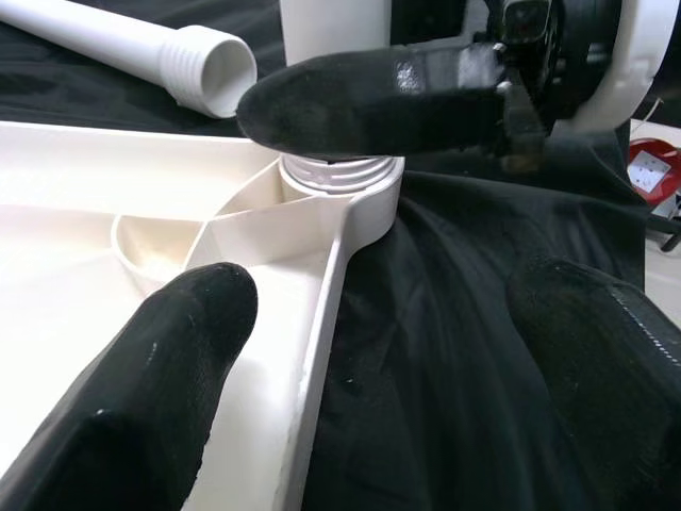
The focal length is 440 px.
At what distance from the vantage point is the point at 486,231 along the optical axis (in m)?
0.190

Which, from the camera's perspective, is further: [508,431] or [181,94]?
[181,94]

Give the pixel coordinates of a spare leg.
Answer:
(160, 53)

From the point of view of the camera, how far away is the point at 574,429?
75 mm

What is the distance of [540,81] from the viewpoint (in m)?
0.118

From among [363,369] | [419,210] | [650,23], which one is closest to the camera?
[650,23]

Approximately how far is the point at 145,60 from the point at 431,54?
212 mm

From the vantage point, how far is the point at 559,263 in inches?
3.45

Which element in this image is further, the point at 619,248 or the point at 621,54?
the point at 619,248

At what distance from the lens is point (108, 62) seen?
280mm

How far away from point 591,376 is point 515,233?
0.425 feet

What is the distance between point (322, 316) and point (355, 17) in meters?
0.092

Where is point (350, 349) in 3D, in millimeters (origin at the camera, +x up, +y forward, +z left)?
(-33, 151, -2)

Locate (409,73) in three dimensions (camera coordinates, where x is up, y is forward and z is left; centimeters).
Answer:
(4.8, 11.3, -1.7)

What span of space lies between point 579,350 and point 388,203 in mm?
116

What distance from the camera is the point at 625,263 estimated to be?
0.189 meters

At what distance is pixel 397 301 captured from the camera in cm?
16.4

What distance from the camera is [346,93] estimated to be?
11.7 centimetres
